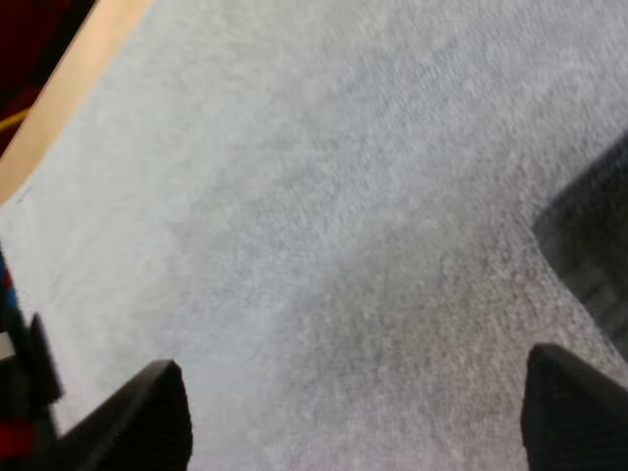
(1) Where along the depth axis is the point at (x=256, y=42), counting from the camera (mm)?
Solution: About 325 mm.
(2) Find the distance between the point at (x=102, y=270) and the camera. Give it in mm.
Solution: It's roughly 399 mm from the lens.
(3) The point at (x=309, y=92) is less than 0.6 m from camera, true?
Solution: yep
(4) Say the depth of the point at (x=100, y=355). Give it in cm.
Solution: That's 39.5 cm.
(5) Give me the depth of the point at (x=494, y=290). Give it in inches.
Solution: That's 9.5 in.
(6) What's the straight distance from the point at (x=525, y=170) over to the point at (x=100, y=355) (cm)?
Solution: Roughly 29.5 cm.
